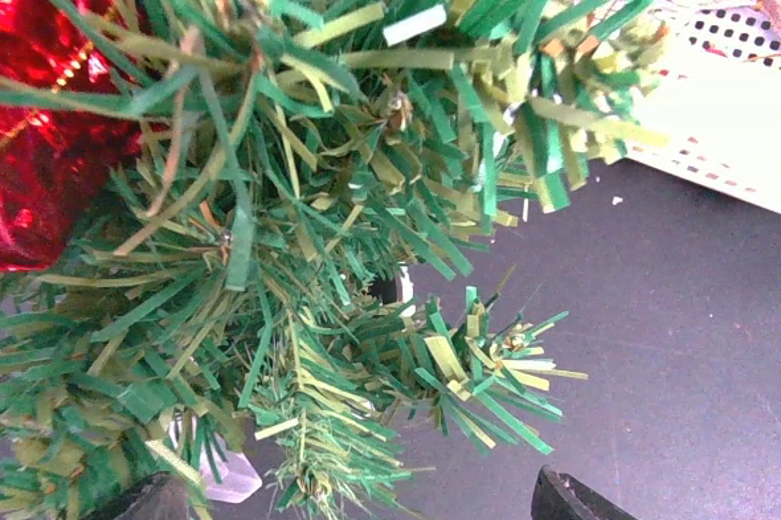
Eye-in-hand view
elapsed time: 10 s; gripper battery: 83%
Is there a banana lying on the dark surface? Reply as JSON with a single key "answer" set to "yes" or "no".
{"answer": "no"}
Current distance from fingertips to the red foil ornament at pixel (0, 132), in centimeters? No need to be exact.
Around 8cm to the red foil ornament at pixel (0, 132).
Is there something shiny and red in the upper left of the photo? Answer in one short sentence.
Yes, there is something shiny and red in the upper left.
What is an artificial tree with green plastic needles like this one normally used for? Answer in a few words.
Christmas decoration
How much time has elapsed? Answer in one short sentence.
The elapsed time is 10 seconds.
